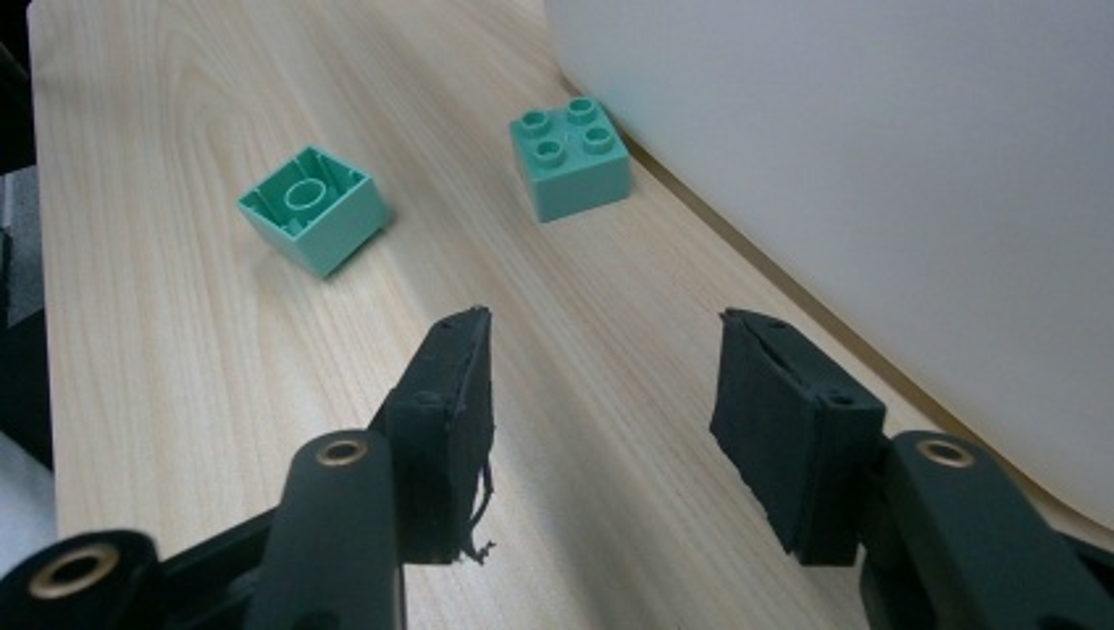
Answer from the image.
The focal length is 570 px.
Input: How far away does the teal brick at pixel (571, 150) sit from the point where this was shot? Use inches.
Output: 7 inches
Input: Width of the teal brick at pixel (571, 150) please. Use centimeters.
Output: 3 centimeters
